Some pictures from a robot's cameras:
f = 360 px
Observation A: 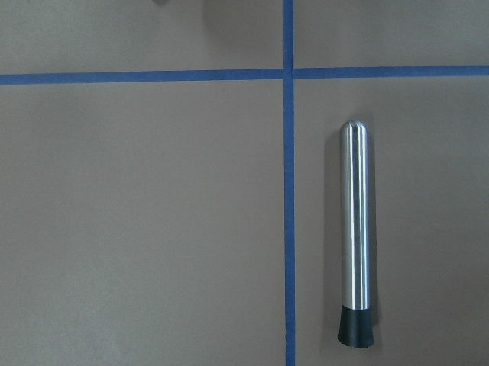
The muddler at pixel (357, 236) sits 32.5 centimetres from the camera.
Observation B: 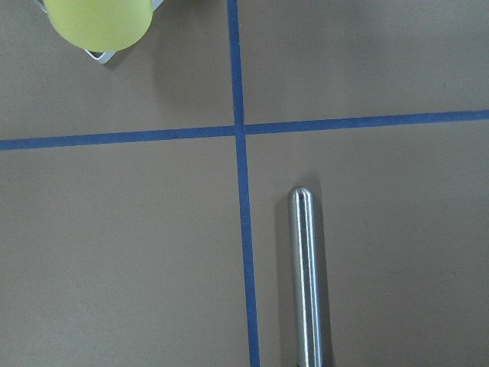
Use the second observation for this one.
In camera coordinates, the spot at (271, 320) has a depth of 35.7 centimetres.
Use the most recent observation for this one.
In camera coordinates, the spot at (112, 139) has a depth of 34.8 centimetres.
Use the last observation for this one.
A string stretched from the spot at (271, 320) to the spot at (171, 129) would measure 21.5 centimetres.
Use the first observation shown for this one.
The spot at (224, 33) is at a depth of 33.7 centimetres.
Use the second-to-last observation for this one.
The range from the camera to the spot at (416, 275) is 34.6 centimetres.
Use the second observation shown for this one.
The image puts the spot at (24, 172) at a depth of 34.8 centimetres.
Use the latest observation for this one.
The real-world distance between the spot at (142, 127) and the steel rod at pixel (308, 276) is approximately 21.7 centimetres.
